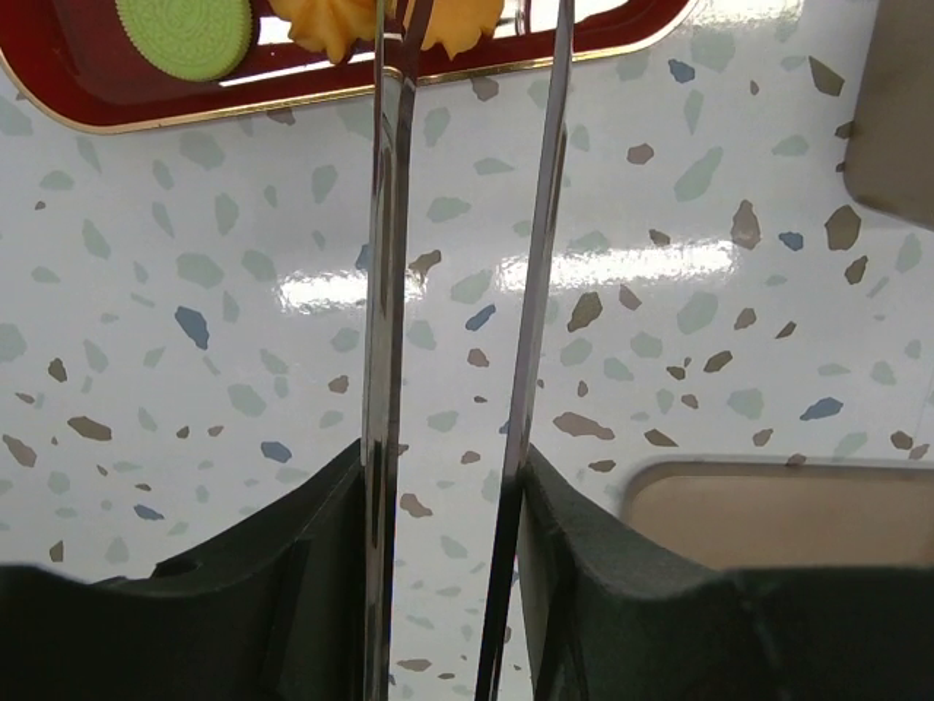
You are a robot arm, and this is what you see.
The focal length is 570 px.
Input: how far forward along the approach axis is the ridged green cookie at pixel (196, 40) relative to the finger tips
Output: 13.3 cm along the approach axis.
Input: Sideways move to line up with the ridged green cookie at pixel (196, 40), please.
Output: 8.9 cm left, more or less.
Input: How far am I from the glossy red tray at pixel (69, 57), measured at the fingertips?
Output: 20.4 cm from the fingertips.
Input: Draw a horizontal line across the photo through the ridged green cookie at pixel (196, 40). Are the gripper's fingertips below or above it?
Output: In the photo, the gripper's fingertips are below the ridged green cookie at pixel (196, 40).
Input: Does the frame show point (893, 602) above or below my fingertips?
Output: In the frame, point (893, 602) is below the fingertips.
